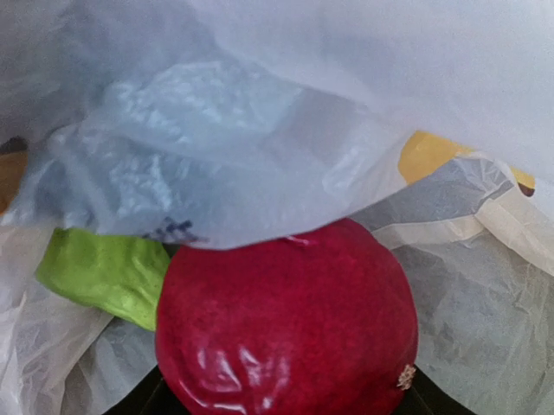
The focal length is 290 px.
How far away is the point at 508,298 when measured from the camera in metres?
0.105

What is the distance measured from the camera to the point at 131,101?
4.8cm

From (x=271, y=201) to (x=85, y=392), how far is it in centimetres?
15.8

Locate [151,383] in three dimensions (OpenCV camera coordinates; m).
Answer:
(-0.036, 0.049, 0.066)

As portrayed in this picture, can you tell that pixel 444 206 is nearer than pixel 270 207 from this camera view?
No

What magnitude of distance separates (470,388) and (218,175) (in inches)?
5.21

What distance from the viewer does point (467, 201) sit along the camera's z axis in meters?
0.129

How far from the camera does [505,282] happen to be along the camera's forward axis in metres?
0.109

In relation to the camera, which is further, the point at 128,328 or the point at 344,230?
the point at 128,328

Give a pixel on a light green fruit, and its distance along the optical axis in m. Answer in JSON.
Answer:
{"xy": [105, 272], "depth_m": 0.084}

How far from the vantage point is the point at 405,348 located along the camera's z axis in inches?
2.50

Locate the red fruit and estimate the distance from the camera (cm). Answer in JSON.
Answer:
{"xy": [286, 321], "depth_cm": 5.7}

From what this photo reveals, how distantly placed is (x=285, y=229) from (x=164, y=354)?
4.2 cm

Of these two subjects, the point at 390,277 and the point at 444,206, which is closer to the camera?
the point at 390,277

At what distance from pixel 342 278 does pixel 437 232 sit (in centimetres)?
8.7

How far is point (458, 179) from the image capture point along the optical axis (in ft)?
0.444

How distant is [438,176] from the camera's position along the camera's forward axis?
0.138m

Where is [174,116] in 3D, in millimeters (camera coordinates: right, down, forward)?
(-21, -17, 53)

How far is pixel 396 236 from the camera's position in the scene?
129 millimetres
